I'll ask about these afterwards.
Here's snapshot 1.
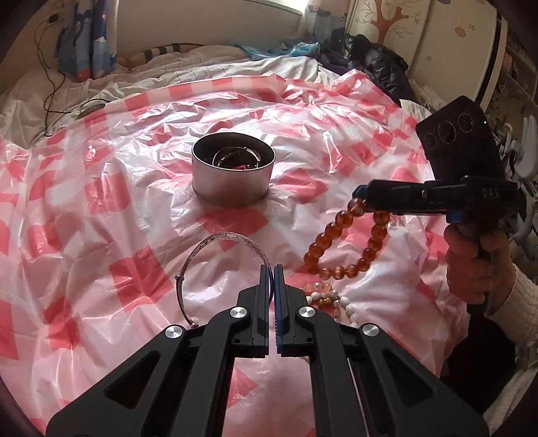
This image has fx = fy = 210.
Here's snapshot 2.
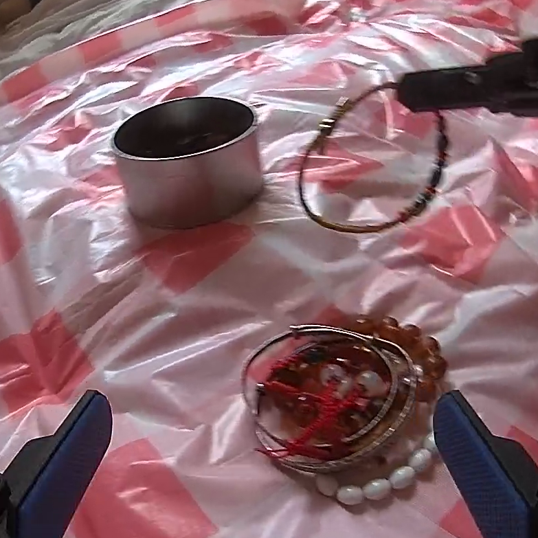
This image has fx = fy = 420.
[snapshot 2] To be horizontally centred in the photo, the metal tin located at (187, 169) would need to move right.
